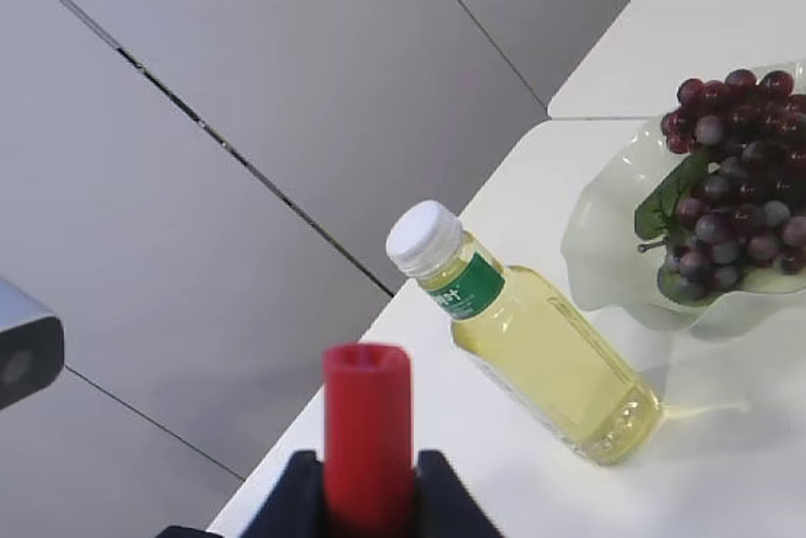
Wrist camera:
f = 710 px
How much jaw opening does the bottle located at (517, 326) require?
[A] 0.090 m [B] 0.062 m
B

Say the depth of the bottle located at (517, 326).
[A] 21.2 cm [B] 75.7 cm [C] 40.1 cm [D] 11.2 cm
C

